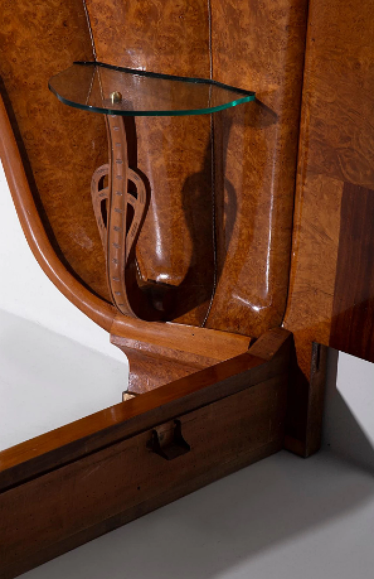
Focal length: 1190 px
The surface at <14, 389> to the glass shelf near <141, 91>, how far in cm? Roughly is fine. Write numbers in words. Eighty-one centimetres
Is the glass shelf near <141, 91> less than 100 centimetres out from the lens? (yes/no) No
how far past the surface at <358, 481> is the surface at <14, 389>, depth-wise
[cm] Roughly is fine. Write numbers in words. Thirty-eight centimetres
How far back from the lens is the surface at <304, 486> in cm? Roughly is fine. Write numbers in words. Two hundred thirty-one centimetres
